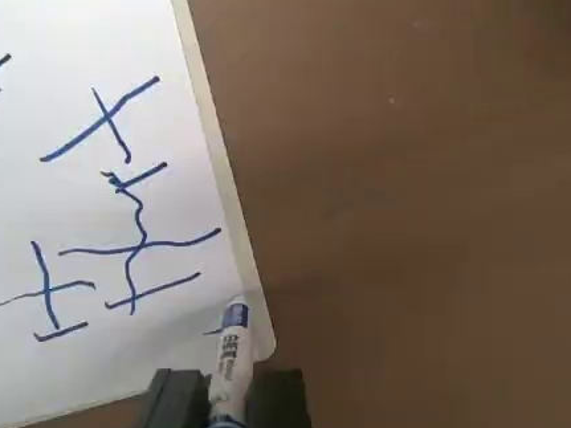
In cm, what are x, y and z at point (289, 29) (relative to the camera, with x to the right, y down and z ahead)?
(0.2, -9.0, 25.5)

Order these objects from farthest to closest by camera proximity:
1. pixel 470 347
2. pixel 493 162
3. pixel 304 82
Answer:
pixel 470 347 → pixel 493 162 → pixel 304 82

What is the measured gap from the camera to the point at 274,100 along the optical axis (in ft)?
0.855

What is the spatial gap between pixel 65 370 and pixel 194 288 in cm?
8.4

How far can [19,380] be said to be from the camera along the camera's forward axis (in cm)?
26.6

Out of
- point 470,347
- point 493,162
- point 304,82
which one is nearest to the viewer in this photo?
point 304,82

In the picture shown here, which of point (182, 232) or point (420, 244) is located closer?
point (182, 232)

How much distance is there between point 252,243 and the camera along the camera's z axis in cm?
27.3

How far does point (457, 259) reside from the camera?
11.56 inches

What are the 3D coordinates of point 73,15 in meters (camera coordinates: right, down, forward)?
(-0.099, -0.092, 0.237)

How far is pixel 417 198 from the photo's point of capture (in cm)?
28.3

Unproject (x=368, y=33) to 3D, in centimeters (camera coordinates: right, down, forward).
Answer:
(4.1, -9.0, 26.2)

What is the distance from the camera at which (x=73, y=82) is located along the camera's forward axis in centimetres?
24.2

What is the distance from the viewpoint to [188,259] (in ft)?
0.881

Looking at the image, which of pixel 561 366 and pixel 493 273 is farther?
pixel 561 366

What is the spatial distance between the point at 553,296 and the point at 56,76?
0.299m

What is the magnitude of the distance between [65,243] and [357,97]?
167 mm

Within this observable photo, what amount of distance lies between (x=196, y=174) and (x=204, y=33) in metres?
0.068

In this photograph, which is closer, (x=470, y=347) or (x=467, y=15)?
(x=467, y=15)

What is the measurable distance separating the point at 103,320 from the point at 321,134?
15.1cm

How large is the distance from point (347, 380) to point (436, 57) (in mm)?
185

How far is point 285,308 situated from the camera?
28.3 centimetres

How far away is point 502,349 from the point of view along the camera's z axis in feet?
1.017
